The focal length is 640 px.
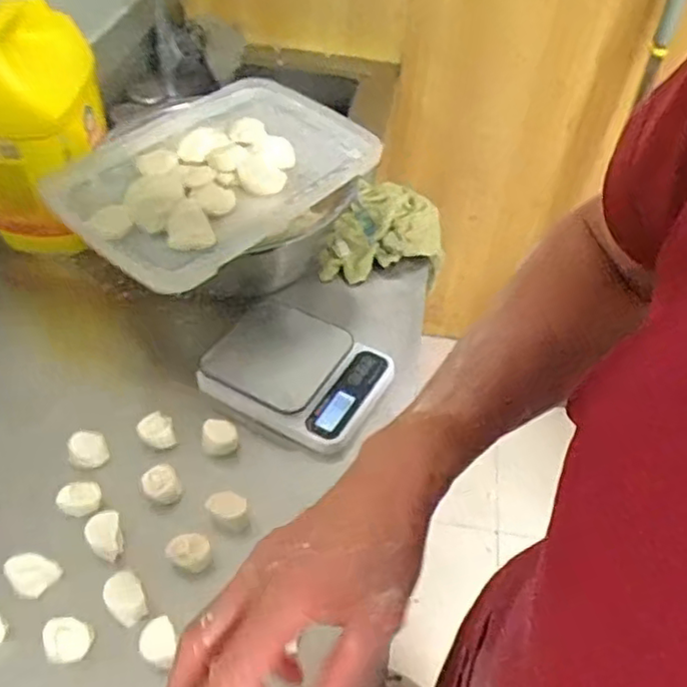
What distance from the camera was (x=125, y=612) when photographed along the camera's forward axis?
55.9 cm

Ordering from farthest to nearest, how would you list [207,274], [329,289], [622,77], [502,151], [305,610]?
[502,151]
[622,77]
[329,289]
[207,274]
[305,610]

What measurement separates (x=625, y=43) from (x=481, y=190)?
15.55 inches

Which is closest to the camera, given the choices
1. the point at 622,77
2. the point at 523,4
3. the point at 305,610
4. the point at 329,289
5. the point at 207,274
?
the point at 305,610

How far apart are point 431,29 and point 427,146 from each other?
0.251 m

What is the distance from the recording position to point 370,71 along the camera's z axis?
1.294 metres

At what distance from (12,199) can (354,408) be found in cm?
48.4

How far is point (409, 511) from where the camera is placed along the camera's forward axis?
33.9 cm

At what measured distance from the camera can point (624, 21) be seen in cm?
116.6

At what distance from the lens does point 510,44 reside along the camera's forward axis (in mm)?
1210

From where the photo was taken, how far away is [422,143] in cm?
140.3

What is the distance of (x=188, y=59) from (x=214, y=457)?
0.812 m

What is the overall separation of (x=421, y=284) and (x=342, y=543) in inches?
24.02

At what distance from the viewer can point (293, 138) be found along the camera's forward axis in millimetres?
817

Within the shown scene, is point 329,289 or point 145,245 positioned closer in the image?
point 145,245

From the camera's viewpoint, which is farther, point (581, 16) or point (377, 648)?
point (581, 16)

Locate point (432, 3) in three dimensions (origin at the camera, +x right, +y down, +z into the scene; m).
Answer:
(0.161, -0.617, 1.170)

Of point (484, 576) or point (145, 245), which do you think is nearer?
point (145, 245)

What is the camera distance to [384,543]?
1.078ft

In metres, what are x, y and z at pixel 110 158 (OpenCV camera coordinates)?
(-0.280, -0.222, 0.775)

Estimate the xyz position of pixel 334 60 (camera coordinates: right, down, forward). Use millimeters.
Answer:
(-17, -554, 1262)

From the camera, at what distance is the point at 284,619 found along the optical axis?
30.5cm

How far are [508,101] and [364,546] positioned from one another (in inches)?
46.84
